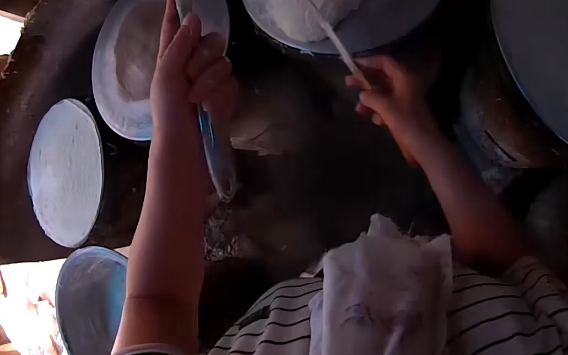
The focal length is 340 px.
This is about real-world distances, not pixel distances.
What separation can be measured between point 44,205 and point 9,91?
0.37 m

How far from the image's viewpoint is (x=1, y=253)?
801 mm

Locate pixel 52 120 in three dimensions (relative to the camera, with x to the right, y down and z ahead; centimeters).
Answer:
(-61.0, -14.8, 73.6)

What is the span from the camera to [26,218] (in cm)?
89.8

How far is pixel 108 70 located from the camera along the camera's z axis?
641 millimetres

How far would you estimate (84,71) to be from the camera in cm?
84.8

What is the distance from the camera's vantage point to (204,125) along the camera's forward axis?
0.889 ft

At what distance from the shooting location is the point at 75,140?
26.96 inches

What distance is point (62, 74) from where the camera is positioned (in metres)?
0.84

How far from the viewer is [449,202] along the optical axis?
36.8cm

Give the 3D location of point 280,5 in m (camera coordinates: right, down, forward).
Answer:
(0.002, -0.281, 0.505)

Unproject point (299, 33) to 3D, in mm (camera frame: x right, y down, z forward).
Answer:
(29, -217, 483)

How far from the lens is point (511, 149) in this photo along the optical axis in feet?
1.95

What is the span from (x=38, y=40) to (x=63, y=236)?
0.53 metres

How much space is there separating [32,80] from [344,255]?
1.01 metres

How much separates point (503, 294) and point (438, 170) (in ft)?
0.58
